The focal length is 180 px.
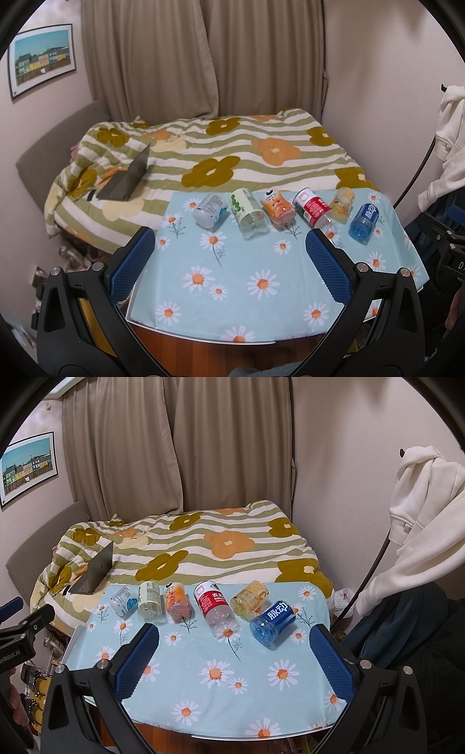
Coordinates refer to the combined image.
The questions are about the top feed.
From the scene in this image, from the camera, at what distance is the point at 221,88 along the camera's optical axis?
140.5 cm

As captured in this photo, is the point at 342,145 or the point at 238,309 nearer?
the point at 238,309

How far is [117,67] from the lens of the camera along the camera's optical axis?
3.795ft

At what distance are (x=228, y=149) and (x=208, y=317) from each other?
0.871 meters

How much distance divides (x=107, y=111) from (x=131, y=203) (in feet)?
4.273

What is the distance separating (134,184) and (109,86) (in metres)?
1.201

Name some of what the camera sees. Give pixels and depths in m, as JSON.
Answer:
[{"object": "orange-printed cup", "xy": [278, 208], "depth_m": 0.399}]

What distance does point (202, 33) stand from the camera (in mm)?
1019

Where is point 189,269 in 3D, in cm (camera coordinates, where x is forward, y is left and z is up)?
(34.4, 9.0, -19.9)

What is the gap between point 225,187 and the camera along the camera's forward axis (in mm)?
785

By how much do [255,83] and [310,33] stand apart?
0.714m

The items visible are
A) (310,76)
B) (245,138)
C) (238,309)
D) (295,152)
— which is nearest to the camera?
(238,309)

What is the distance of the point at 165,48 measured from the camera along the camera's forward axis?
113.2 centimetres

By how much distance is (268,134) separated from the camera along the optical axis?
117.7cm

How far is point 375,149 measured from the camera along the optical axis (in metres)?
0.807

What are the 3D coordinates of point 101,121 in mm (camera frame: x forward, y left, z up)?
(1318, 1243, 537)

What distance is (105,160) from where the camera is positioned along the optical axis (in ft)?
3.156

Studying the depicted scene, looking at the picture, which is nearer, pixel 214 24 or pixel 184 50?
pixel 214 24
